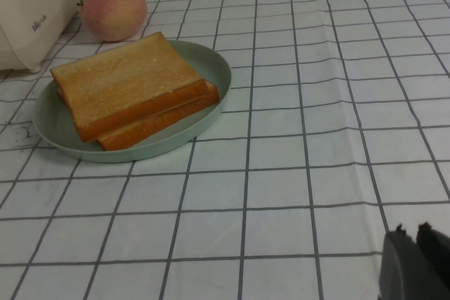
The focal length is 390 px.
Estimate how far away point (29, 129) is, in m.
0.37
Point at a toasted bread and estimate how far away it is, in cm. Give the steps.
Location: (125, 83)
Opposite edges: (67, 106), (184, 59)
Apparent size = sqrt((184 - 67)^2 + (106 - 59)^2) = 126 px
Actual size: about 10.9 cm
Distance from the camera = focal length * actual size / apparent size = 390 * 10.9 / 126 = 33.7 cm
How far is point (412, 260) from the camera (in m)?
0.09
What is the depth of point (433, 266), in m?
0.09
